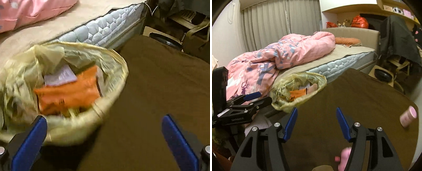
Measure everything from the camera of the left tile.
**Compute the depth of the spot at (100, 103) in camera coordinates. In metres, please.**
0.252 metres.

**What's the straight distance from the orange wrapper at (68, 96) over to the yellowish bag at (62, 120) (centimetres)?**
6.7 centimetres.

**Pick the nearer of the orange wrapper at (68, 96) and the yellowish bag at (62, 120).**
The yellowish bag.

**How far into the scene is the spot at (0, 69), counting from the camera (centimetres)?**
26.3 centimetres.

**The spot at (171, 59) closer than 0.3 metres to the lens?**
No.

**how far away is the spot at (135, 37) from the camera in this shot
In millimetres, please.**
479 millimetres.

